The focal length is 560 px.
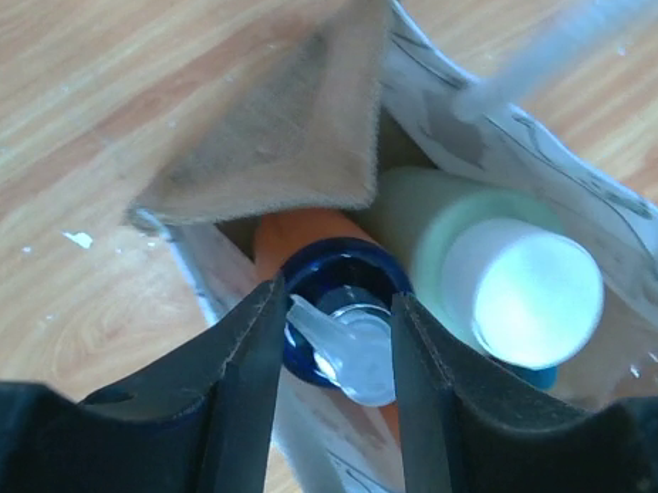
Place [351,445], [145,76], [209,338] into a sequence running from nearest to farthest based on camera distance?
1. [209,338]
2. [351,445]
3. [145,76]

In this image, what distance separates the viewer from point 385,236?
9.56 inches

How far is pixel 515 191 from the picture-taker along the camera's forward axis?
0.709 ft

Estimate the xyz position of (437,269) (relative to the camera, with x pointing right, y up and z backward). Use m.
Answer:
(0.041, -0.008, -0.209)

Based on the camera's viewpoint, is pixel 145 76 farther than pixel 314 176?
Yes

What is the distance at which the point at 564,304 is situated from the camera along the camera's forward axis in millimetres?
185

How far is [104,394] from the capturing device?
7.5cm

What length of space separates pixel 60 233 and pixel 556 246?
0.253 metres

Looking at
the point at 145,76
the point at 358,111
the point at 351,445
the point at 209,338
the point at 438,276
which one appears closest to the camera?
the point at 209,338

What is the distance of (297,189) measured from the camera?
18.1 cm

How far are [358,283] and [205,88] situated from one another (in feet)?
0.539

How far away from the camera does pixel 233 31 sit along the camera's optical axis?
29.5 cm

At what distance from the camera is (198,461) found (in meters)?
0.063

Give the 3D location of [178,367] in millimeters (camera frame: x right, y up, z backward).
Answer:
(-24, -19, -89)

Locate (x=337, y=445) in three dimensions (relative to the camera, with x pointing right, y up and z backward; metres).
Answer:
(0.004, -0.080, -0.226)

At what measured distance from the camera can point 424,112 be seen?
11.01 inches

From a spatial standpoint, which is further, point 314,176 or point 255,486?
point 314,176

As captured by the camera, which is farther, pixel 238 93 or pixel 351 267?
pixel 238 93

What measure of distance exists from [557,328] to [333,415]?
106 mm

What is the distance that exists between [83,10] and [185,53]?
0.054m

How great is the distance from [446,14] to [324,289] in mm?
204

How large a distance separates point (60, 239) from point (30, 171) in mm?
39

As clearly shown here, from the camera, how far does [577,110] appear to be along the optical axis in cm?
33.8
